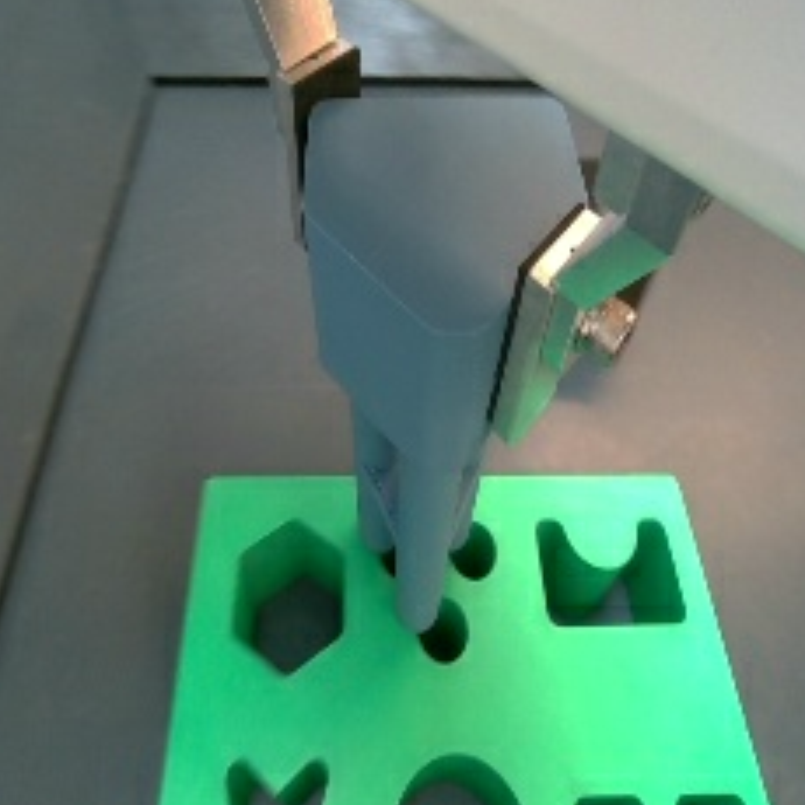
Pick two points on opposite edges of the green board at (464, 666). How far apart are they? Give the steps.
Actual size ≈ 22.7 cm
Edge pixels: (180, 666), (726, 666)
Size in pixels = 726 - 180 = 546 px
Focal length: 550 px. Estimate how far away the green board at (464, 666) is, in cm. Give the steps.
Distance from the camera = focal length × actual size / size in pixels = 550 × 22.7 / 546 = 22.9 cm
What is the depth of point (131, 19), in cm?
53.1
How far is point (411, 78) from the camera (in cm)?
50.2
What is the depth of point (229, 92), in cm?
48.7
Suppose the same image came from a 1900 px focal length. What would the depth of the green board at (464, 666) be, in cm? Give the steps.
Distance from the camera = focal length × actual size / size in pixels = 1900 × 22.7 / 546 = 79.0 cm
